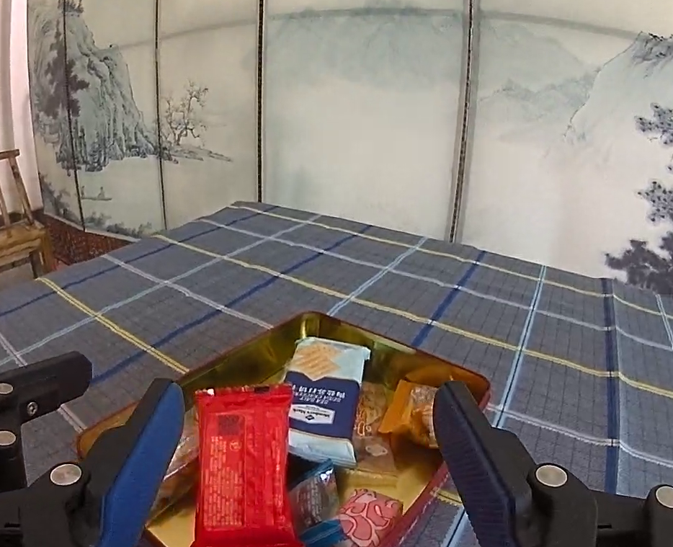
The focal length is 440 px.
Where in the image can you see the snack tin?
[476,383]

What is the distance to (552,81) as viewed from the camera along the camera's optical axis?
0.684m

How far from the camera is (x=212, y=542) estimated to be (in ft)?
0.648

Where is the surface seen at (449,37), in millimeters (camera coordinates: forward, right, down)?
(749, 225, -452)

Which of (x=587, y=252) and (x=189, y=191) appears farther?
(x=189, y=191)

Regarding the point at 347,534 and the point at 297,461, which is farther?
the point at 297,461

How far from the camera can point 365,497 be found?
23.5cm

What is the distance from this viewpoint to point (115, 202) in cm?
151.5

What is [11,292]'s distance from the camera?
1.566ft

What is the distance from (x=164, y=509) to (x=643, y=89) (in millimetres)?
884

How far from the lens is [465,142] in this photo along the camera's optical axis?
0.813 m

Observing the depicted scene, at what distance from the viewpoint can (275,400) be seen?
26.8cm

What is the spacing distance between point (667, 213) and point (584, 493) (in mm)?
817

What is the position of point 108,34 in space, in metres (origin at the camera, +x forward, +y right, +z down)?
(1.240, -0.786, -0.841)

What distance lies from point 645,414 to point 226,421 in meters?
0.371

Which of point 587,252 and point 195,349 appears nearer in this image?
point 195,349

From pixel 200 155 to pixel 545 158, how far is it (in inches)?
36.41

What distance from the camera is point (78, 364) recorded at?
0.482 ft
